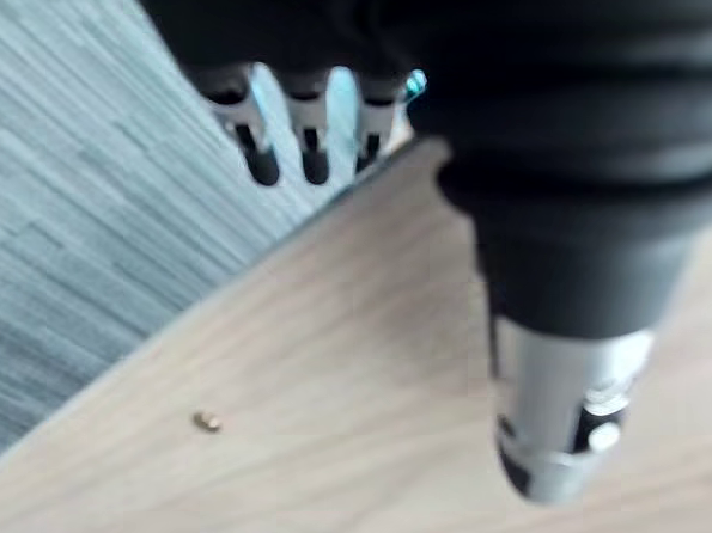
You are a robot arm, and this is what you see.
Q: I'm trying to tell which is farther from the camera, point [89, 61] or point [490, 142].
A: Point [89, 61]
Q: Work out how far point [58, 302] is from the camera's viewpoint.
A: About 648 millimeters
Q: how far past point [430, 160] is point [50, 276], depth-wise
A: About 589 millimeters
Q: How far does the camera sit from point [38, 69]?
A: About 808 millimeters
